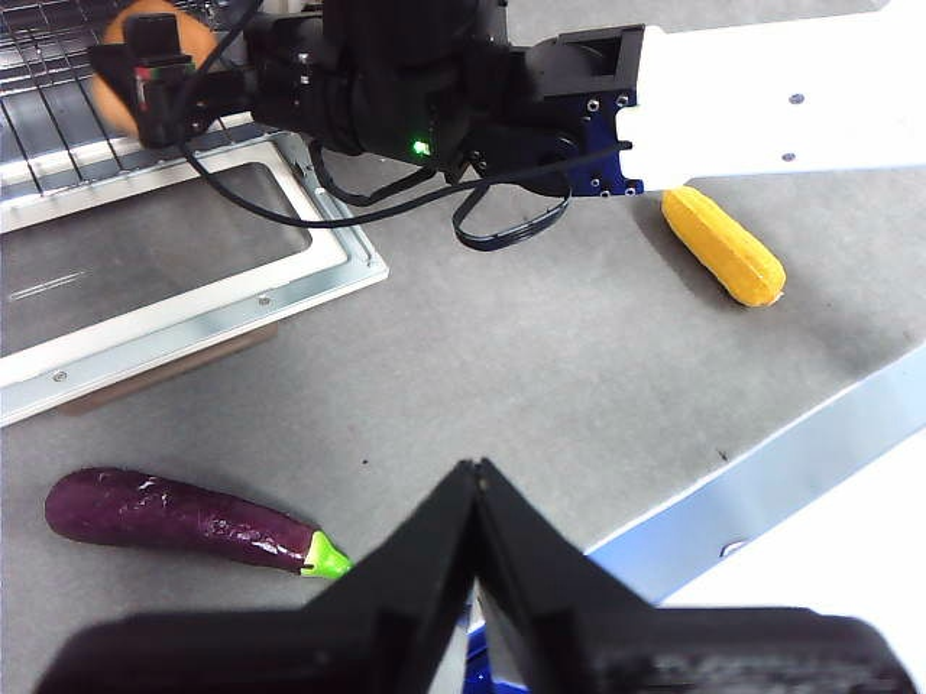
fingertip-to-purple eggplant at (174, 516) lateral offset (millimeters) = left by 169
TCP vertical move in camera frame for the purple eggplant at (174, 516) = down
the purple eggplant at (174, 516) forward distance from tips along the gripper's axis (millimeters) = 209
